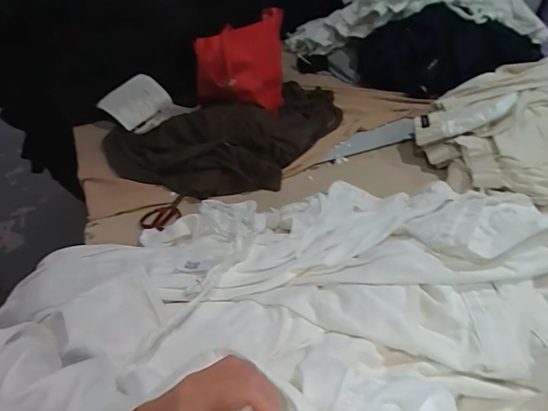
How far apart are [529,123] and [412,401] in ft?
2.570

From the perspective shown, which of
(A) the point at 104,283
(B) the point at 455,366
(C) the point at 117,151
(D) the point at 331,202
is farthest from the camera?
(C) the point at 117,151

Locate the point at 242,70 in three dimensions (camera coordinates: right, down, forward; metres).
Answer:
(-0.090, -0.388, 1.021)

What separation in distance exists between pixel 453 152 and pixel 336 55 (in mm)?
878

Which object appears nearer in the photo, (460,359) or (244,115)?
(460,359)

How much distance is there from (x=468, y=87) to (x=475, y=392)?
87.2cm

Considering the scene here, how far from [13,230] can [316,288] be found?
200.6 centimetres

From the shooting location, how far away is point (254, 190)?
34.90 inches

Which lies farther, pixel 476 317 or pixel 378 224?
pixel 378 224

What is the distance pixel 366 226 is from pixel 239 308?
275 mm

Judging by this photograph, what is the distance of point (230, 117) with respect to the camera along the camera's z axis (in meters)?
1.060

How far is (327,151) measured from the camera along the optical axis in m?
1.020

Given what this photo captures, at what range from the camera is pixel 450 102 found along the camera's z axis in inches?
39.77

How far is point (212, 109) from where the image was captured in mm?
1056

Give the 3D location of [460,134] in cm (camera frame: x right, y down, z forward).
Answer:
(48.4, -18.3, 92.0)

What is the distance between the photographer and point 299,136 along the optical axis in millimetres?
1055

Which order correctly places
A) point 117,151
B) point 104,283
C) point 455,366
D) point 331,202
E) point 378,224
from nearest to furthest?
point 455,366 → point 104,283 → point 378,224 → point 331,202 → point 117,151

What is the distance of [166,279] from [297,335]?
8.53 inches

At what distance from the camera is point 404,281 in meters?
0.482

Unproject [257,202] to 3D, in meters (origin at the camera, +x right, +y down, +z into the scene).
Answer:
(-0.041, -0.007, 0.871)

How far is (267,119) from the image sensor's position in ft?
3.522

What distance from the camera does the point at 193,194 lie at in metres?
0.841
